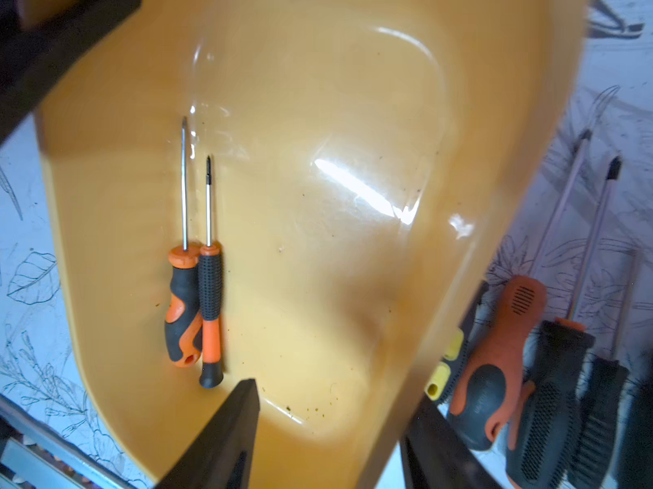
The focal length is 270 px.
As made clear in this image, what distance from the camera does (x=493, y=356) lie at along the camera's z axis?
0.16 m

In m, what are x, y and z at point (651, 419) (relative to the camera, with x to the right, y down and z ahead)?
(0.193, 0.097, 0.166)

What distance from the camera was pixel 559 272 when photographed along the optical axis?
18.2 cm

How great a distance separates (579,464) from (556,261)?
4.48 inches

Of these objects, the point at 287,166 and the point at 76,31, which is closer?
the point at 76,31

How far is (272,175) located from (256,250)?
0.04m

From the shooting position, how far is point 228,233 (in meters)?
0.17

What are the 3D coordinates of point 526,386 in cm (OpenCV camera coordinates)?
(12.5, 8.3, 17.3)

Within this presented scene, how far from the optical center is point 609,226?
0.587 ft

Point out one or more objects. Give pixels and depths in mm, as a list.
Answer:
- slim screwdriver (209, 297): 172 mm
- storage box (322, 126): 130 mm
- thick screwdriver (183, 305): 171 mm

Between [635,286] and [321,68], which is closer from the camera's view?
[321,68]

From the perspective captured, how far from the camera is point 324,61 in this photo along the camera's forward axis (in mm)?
119

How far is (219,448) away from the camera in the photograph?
0.222ft

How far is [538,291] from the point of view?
165mm

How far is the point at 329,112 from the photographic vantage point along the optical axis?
0.415 ft

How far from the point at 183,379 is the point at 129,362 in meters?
0.03

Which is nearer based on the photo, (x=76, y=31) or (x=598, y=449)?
(x=76, y=31)

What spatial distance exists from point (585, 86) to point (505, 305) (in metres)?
0.15
